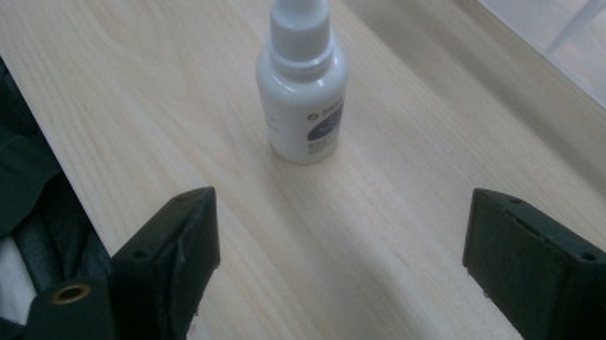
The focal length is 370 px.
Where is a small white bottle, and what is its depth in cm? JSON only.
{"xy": [302, 68], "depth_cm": 10.7}
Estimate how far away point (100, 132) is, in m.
0.17
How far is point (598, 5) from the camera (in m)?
0.19
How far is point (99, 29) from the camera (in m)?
0.19
